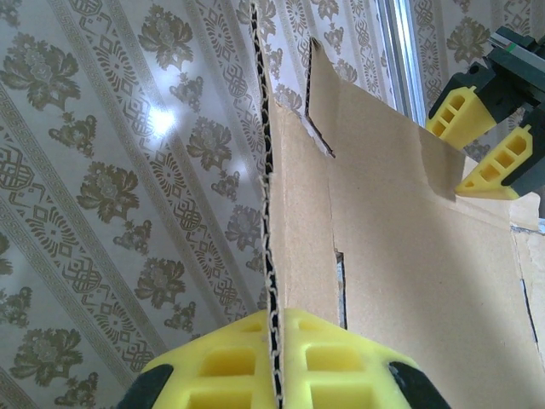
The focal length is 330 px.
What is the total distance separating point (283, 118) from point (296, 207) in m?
0.038

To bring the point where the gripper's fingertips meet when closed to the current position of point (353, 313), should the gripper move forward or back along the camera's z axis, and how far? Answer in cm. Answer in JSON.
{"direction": "forward", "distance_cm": 6.3}

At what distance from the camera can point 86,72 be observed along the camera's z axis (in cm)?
35.3

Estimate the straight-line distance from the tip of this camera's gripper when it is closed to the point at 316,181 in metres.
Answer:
0.081

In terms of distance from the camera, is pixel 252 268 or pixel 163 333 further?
pixel 252 268

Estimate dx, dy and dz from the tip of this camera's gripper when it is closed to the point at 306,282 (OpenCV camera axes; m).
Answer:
(0.011, -0.003, 0.041)

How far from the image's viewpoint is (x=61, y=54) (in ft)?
1.111

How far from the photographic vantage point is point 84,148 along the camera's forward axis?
0.363 meters

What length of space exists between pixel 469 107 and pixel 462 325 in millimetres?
150

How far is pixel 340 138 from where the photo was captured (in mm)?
181

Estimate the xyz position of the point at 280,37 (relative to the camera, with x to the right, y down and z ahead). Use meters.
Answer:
(0.008, -0.248, 0.491)

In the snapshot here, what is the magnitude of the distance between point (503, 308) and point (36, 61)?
472 mm

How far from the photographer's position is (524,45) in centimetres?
20.8

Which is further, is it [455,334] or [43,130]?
[43,130]

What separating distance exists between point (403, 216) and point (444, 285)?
0.053m

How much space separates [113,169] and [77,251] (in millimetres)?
101

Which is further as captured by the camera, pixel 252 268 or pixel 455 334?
pixel 252 268

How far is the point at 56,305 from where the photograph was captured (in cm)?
36.8

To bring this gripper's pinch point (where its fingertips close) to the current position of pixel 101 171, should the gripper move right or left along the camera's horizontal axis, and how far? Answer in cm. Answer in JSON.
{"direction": "left", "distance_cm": 20.0}

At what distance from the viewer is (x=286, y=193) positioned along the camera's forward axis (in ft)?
0.445

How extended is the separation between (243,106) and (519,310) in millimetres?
389

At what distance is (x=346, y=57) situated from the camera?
1.881 ft

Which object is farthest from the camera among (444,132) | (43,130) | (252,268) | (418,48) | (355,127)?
(418,48)

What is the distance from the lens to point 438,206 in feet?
0.744

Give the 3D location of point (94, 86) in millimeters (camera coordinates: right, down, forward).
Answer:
(-198, -130, 360)

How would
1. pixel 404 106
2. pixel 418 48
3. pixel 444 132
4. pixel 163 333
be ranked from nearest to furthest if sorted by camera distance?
1. pixel 444 132
2. pixel 163 333
3. pixel 418 48
4. pixel 404 106

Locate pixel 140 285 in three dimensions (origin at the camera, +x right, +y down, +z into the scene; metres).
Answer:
(-0.172, 0.102, 0.420)
